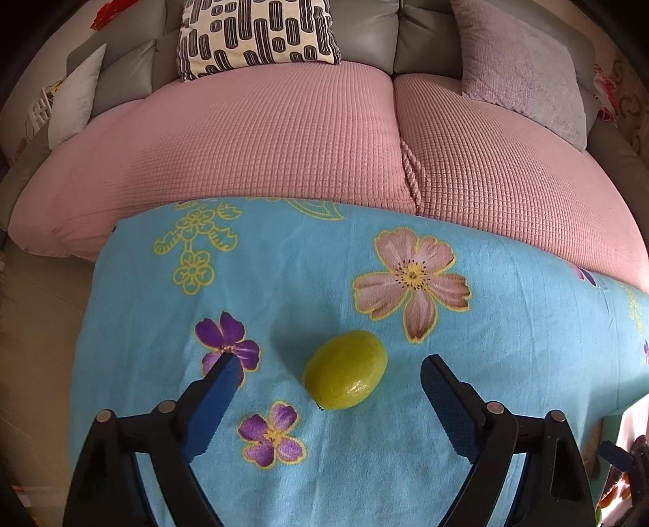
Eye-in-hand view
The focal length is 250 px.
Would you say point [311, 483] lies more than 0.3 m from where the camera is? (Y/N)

N

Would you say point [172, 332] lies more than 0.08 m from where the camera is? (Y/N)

Y

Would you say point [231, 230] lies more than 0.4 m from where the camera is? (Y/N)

N

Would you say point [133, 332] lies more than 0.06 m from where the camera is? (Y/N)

Y

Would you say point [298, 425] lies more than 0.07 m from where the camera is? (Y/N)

Y

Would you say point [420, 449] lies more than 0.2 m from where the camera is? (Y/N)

N

